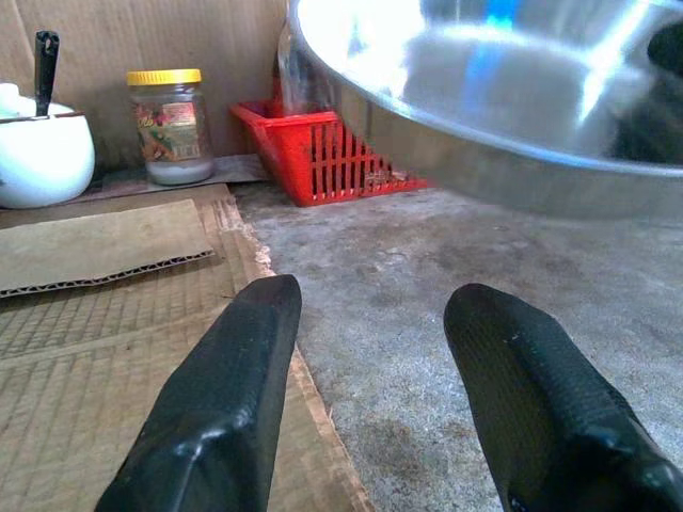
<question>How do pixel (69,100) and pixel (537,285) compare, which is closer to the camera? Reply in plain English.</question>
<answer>Of pixel (69,100) and pixel (537,285), the camera is closer to pixel (537,285).</answer>
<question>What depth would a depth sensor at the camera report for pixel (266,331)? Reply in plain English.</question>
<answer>From the viewpoint of this photo, pixel (266,331) is 7.2 cm away.</answer>
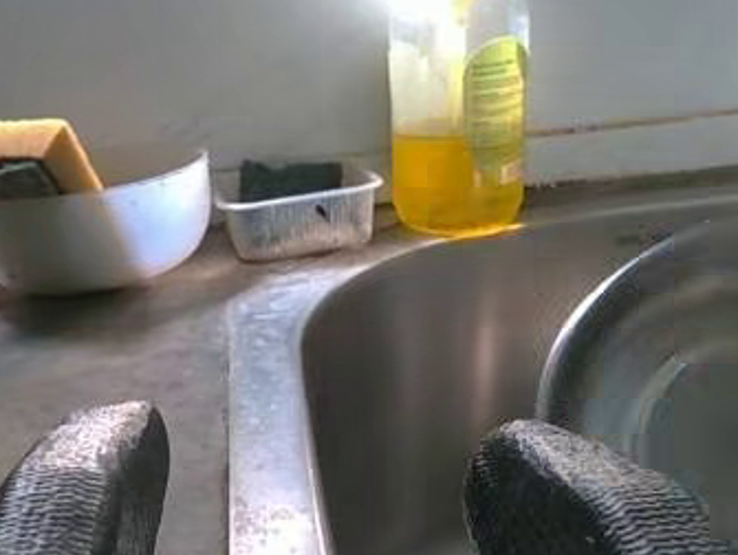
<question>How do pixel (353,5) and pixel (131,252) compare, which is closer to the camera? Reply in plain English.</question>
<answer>Of pixel (353,5) and pixel (131,252), the camera is closer to pixel (131,252).</answer>
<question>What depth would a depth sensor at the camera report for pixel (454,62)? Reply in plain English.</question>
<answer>From the viewpoint of this photo, pixel (454,62) is 48.7 cm away.</answer>
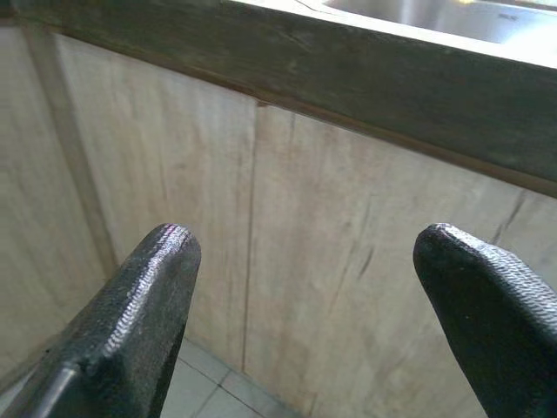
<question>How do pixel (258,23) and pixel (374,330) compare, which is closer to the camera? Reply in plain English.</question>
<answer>Of pixel (258,23) and pixel (374,330), the camera is closer to pixel (258,23).</answer>
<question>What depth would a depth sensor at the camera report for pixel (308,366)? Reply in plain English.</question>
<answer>From the viewpoint of this photo, pixel (308,366) is 63.5 cm away.</answer>
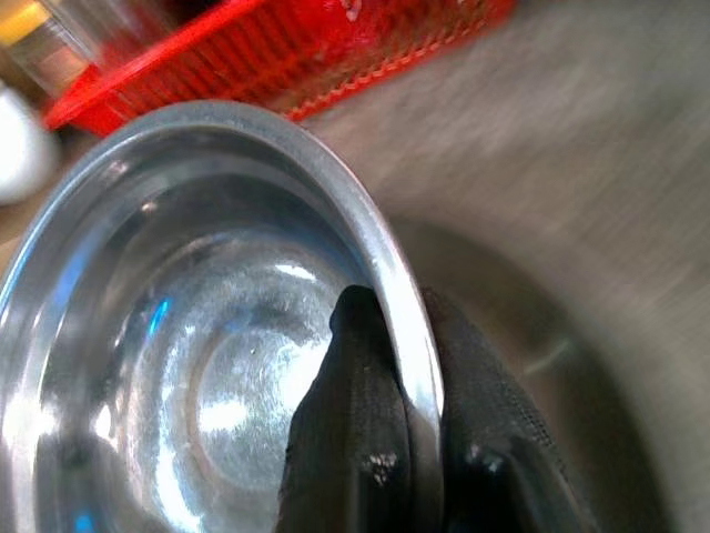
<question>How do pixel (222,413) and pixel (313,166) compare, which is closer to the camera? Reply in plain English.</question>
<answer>Of pixel (222,413) and pixel (313,166), the camera is closer to pixel (313,166).</answer>
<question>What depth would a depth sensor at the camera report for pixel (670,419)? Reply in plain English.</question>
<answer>From the viewpoint of this photo, pixel (670,419) is 10.8 cm away.</answer>
